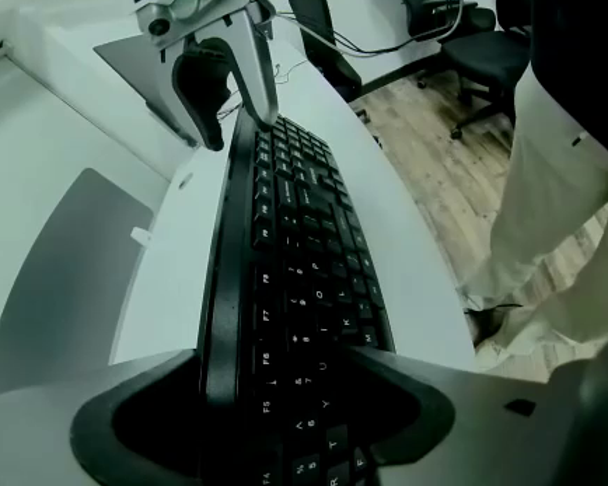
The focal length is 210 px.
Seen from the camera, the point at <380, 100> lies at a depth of 149 centimetres.
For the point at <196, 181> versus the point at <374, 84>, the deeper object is the point at <374, 84>.
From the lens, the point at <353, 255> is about 16 centimetres away.
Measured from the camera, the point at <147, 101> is 47 centimetres away.
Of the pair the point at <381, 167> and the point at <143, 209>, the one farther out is the point at <143, 209>.
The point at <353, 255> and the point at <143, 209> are 63 centimetres apart.
